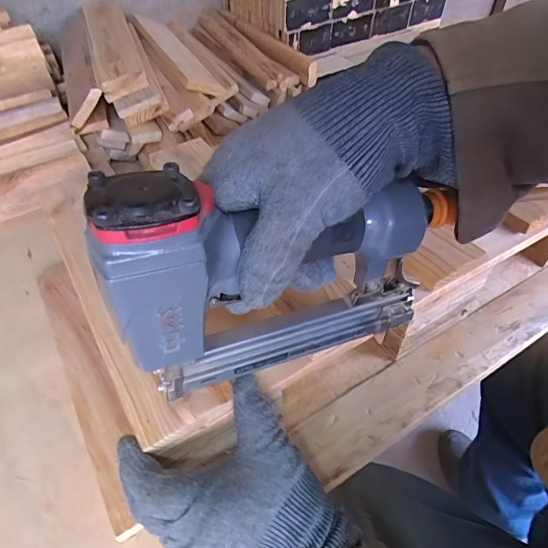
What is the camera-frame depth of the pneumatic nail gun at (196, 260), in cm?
26.9
